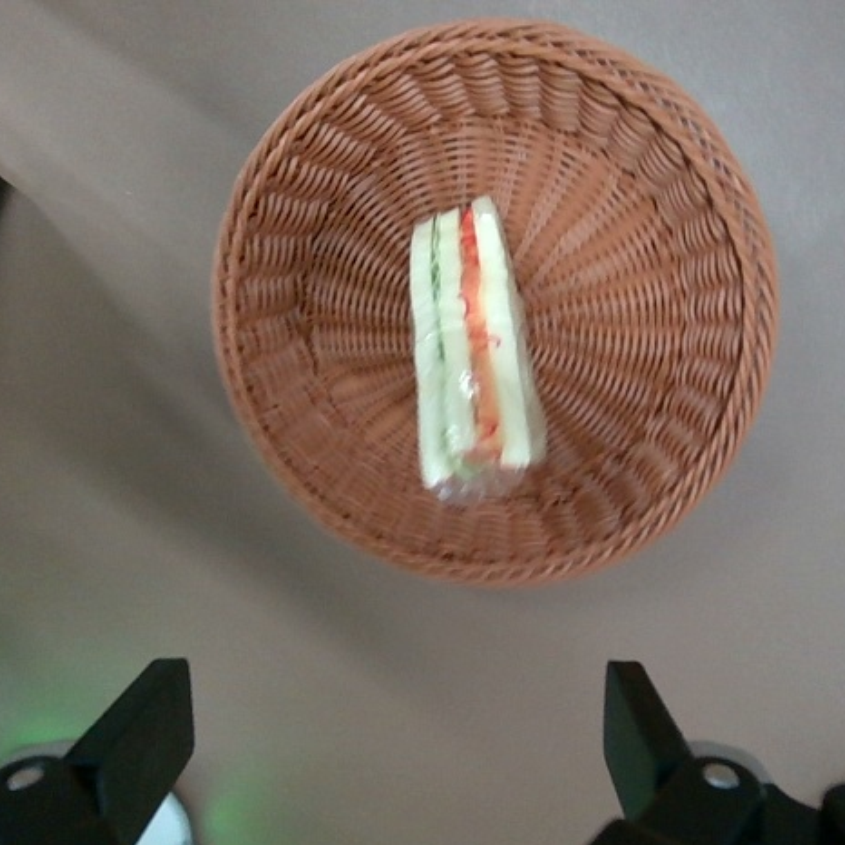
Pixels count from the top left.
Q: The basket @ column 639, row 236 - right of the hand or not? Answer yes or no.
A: yes
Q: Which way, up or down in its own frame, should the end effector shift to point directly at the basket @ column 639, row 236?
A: up
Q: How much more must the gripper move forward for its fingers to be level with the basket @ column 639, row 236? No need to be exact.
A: around 9in
